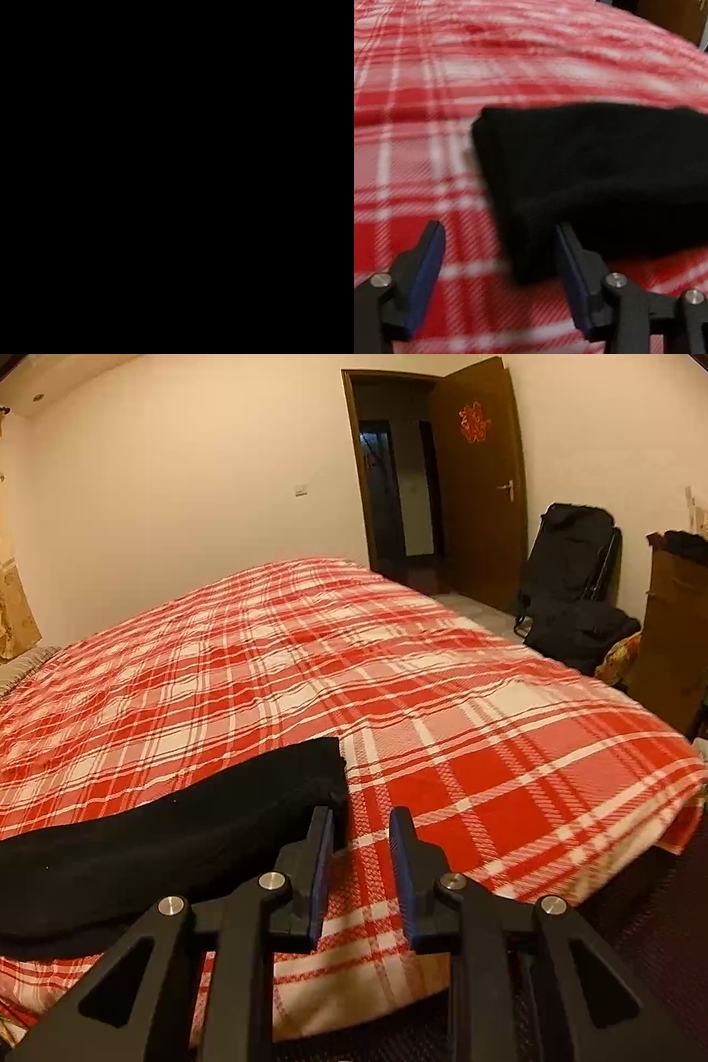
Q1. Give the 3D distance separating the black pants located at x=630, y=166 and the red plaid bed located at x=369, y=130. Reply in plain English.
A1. 7.6 inches

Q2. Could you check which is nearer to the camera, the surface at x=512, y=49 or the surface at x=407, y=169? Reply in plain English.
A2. The nearer one is the surface at x=407, y=169.

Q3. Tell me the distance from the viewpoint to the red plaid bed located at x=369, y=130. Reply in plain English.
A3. Estimated at 7.3 inches.

